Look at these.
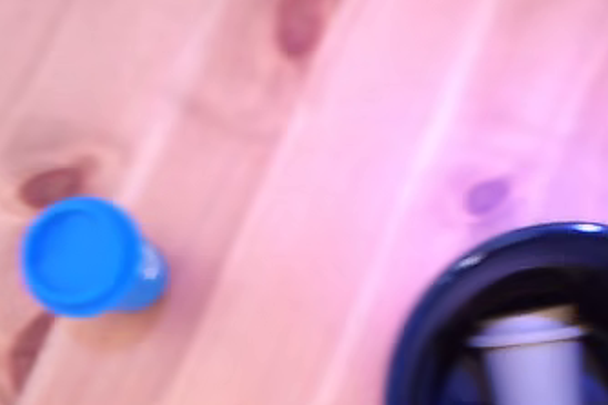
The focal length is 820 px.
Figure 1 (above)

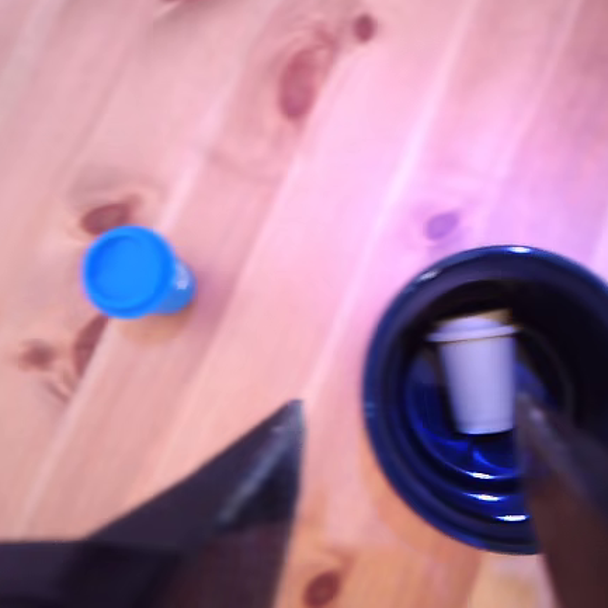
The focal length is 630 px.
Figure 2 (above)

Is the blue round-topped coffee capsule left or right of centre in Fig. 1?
left

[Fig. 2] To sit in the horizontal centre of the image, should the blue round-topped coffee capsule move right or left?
right

